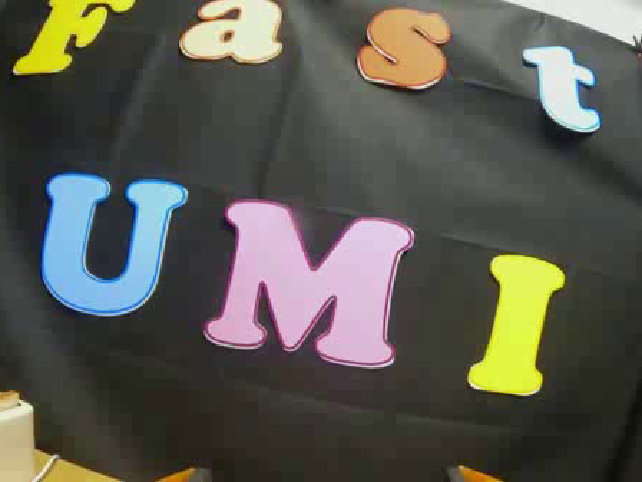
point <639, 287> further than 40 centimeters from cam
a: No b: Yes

b

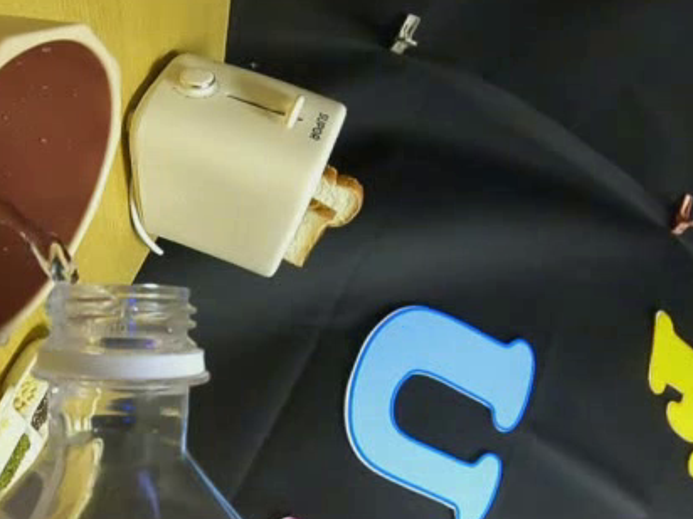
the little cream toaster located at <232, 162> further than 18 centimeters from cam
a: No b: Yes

b

